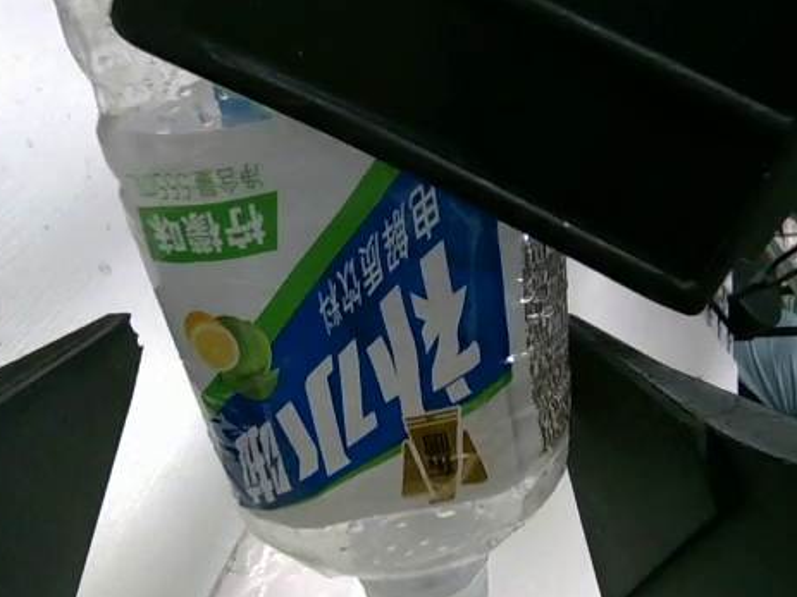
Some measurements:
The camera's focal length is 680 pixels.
(1) how far sideways is the bottle from the tool tip
(Unit: centimetres)
Solution: Right by 0.6 centimeters
